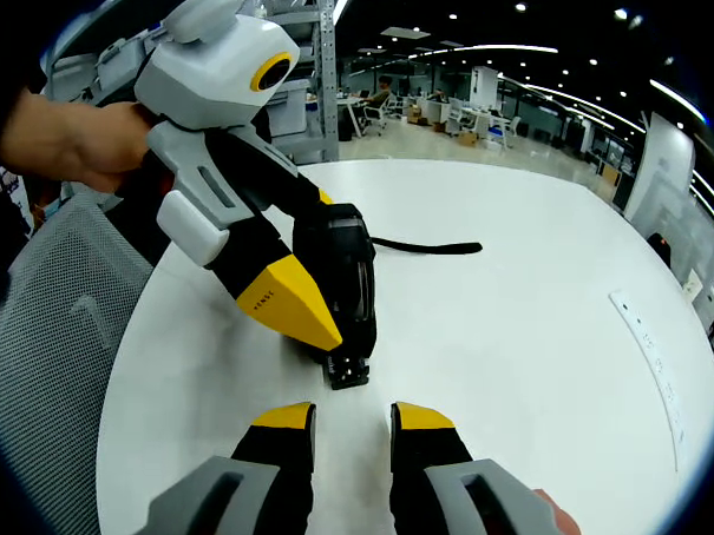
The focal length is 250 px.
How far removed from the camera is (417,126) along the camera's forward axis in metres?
4.49

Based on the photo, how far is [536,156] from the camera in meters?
3.58

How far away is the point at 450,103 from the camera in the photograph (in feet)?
12.66

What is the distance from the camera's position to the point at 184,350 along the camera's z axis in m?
0.17

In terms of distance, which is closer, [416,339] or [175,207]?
[175,207]

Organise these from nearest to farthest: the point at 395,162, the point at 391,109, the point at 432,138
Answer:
the point at 395,162, the point at 432,138, the point at 391,109

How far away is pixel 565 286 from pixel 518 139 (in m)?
5.95

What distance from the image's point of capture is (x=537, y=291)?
0.22 meters

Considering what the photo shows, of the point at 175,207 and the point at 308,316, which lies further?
the point at 308,316

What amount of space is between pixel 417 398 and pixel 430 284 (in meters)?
0.11

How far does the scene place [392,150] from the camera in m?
3.17

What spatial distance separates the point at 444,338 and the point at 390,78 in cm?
628.1

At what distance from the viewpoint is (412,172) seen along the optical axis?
17.73 inches

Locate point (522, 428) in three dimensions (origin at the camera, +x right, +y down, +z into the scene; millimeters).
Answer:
(116, 109, 118)

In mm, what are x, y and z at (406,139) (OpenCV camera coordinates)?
(817, -2128, 3696)

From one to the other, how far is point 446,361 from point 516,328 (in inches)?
3.10

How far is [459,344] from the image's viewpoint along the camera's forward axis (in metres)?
0.17

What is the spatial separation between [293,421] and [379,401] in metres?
0.08

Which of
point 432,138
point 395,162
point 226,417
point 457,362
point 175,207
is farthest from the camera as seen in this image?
point 432,138

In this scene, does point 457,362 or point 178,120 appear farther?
point 457,362

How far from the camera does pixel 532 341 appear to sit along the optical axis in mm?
172

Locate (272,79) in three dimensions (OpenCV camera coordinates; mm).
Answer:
(-44, -99, 98)

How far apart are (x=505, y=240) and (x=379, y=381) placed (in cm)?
24.6
